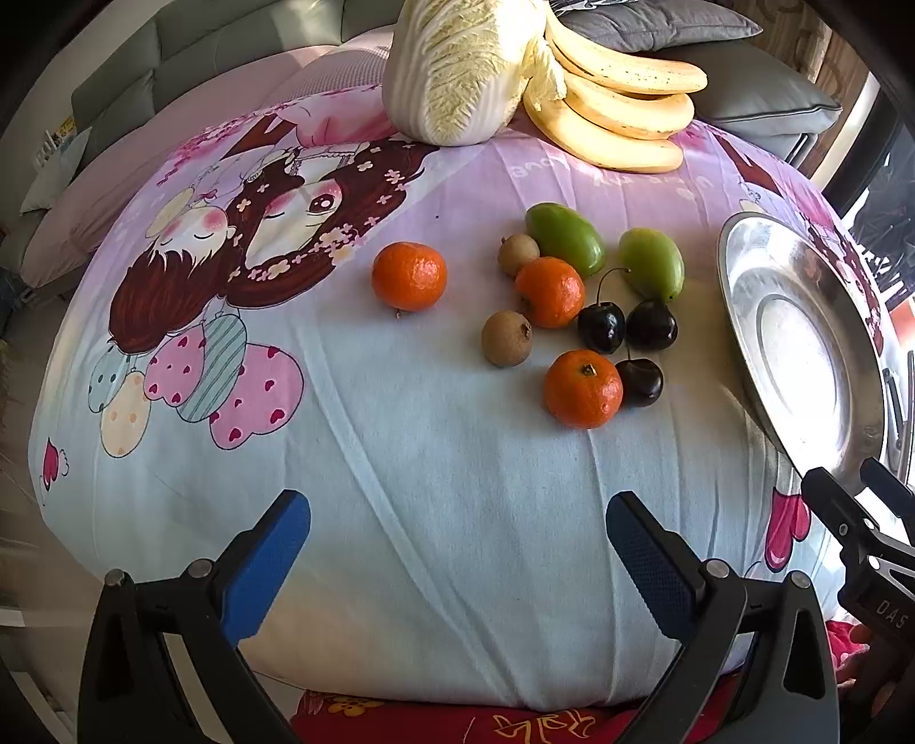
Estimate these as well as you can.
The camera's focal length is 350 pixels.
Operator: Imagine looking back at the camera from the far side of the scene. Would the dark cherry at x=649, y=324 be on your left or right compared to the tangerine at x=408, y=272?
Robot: left
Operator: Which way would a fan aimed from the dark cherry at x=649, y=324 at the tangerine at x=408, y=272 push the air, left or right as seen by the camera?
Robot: left
